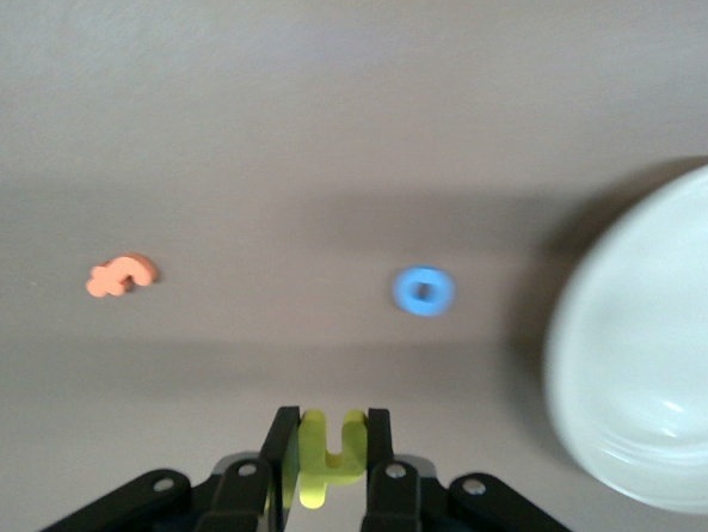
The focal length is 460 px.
The z-distance from the camera to the surface at (236, 251) is nine inches.
The estimated depth of the surface at (350, 523) from the camera is eleven inches.
Checking the surface at (13, 485) against the surface at (457, 37), the farther from the camera turns out to be the surface at (13, 485).
